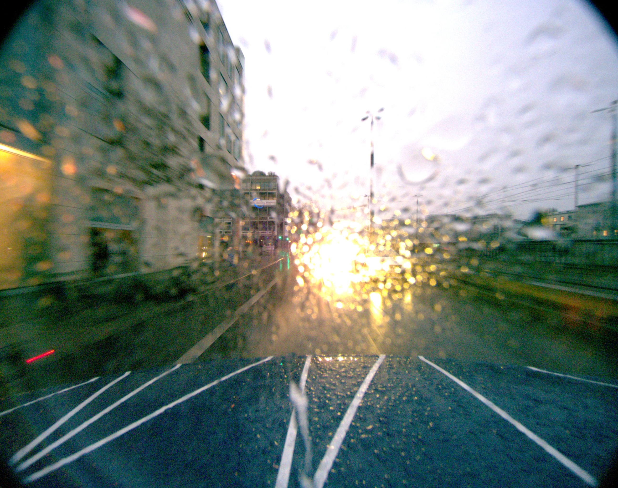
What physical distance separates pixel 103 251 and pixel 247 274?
316 inches

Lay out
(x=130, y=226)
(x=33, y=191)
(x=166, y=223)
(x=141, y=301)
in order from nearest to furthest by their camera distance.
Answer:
(x=141, y=301) < (x=33, y=191) < (x=130, y=226) < (x=166, y=223)

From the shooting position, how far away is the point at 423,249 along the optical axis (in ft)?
34.0

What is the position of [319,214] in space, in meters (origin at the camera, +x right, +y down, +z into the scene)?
(2.82, -10.14, 68.53)

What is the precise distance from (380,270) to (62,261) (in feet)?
37.2

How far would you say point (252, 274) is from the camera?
41.6 ft

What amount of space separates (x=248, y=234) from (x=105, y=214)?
178ft

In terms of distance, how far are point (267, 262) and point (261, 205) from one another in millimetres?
43598

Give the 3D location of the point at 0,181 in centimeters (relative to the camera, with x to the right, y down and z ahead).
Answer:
(-968, -204, 679)

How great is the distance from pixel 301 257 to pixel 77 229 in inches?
1443

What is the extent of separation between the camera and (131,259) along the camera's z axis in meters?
9.98

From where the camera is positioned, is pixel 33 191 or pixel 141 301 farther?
pixel 33 191

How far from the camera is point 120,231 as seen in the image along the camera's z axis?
29.8 ft

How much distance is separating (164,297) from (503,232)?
7446 cm

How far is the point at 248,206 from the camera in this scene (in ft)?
203

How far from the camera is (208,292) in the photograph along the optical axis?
26.0 feet

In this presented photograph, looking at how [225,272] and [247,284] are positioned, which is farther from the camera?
[225,272]

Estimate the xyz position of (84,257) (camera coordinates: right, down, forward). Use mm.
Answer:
(-7996, 392, 7696)

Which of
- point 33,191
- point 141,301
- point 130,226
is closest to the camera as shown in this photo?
point 141,301

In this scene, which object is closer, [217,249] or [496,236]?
[217,249]

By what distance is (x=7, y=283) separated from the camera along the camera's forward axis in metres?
8.90

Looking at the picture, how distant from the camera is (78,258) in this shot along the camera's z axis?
24.4 ft

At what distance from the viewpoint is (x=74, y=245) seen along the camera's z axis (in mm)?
7314
